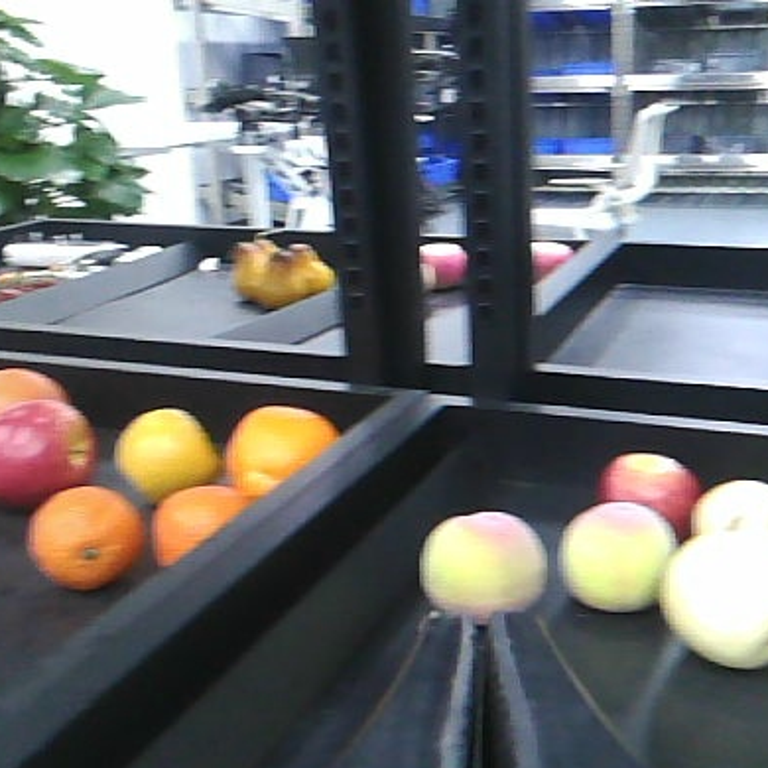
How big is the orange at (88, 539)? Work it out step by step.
True span ≈ 7.6 cm
Edges: (48, 499), (123, 574)
Apparent span = sqrt((123 - 48)^2 + (574 - 499)^2) = 106 px
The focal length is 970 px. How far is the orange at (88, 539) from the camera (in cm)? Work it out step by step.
Depth = focal length * true span / apparent span = 970 * 7.6 / 106 = 69.5 cm
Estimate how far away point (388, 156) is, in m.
0.90
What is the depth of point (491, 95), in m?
0.81
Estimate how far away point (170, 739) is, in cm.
52.1
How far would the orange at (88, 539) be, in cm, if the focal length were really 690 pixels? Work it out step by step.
Depth = focal length * true span / apparent span = 690 * 7.6 / 106 = 49.5 cm
